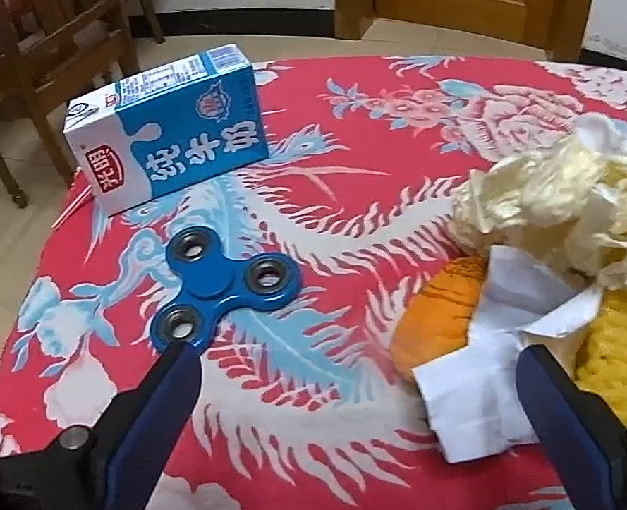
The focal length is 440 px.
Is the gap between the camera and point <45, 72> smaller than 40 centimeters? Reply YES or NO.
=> NO.
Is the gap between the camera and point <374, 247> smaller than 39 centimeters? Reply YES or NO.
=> YES.
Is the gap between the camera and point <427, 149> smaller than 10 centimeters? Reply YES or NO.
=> NO.
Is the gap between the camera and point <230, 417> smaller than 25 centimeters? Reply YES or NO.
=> YES.
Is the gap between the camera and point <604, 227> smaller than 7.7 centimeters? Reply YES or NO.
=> NO.
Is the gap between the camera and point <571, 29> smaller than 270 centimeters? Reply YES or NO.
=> YES.
